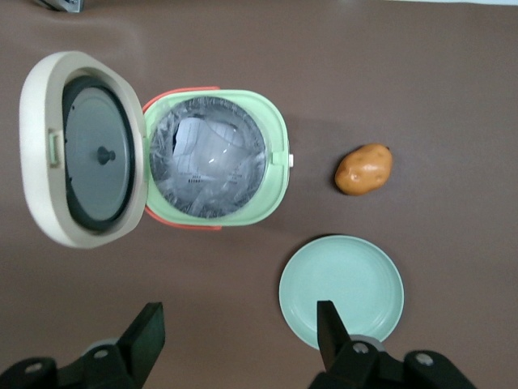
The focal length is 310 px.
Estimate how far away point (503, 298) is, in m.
0.496
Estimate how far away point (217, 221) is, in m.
0.372
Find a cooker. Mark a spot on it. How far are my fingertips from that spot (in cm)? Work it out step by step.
Where the fingertips would meet: at (243, 302), depth: about 15.5 cm
Cooker: at (251, 194), depth: about 35.5 cm
Forward = object depth - fingertip depth = 35.5 - 15.5 = 20.0 cm
Right of the fingertips: about -0.3 cm
Down from the fingertips: about -5.3 cm
Total distance = sqrt(forward^2 + right^2 + down^2) = sqrt(20.0^2 + (-0.3)^2 + (-5.3)^2) = 20.7 cm
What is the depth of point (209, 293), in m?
0.560
